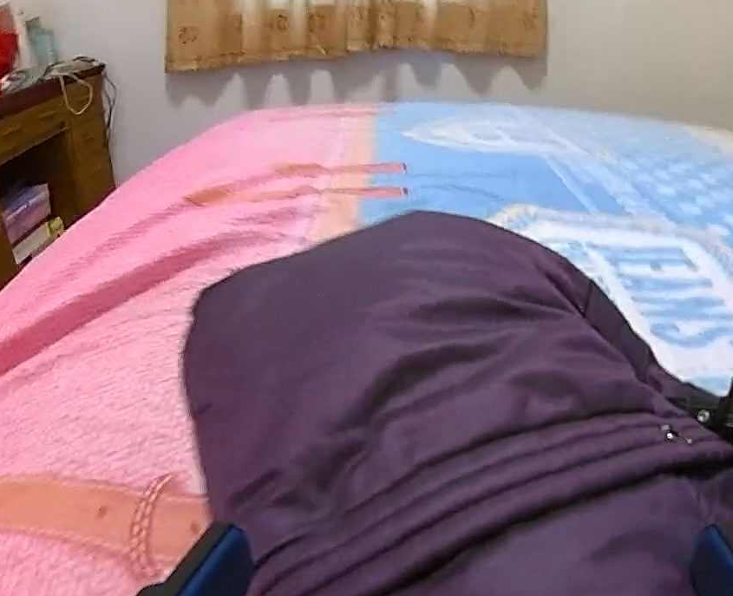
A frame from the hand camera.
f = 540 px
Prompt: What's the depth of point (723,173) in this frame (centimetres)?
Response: 72.5 centimetres.

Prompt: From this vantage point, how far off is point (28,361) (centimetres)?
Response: 31.5 centimetres.

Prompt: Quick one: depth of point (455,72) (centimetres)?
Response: 197.0 centimetres.

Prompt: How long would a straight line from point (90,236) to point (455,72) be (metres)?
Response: 1.780 metres.

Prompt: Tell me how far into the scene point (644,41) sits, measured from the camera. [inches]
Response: 71.0 inches.

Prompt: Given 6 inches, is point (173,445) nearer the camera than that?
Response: No.

